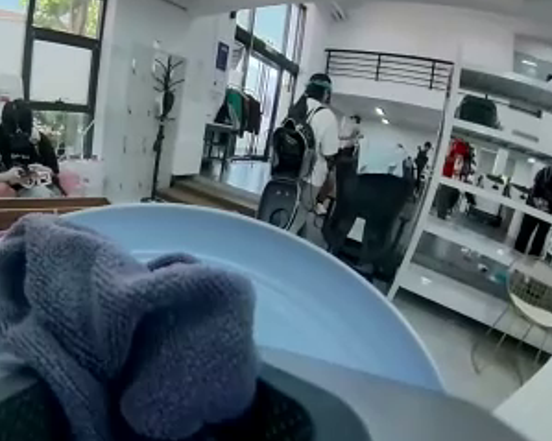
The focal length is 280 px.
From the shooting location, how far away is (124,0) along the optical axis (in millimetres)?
2352

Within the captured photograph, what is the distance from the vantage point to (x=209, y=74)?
3.817 meters

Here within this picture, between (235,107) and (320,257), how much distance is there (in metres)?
4.608

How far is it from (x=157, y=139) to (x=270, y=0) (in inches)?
82.13

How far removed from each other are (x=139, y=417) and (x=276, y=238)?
120 mm

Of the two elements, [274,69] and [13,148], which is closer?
[13,148]

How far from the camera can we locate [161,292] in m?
0.062

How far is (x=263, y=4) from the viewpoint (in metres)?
2.880

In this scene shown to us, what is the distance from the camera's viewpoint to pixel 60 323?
54 mm

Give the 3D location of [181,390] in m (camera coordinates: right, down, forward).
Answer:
(-0.021, 0.045, 0.065)

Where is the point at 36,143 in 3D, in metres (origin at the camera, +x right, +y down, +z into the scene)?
(-1.286, -0.443, 1.111)

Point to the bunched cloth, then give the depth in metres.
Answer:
(106, 333), 0.058 metres

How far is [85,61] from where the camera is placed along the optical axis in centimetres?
241.9

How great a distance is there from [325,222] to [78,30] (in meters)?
3.289

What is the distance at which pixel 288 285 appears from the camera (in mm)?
168

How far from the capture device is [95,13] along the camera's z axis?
2.297 metres

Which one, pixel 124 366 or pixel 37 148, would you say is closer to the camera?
pixel 124 366

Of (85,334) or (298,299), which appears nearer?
(85,334)
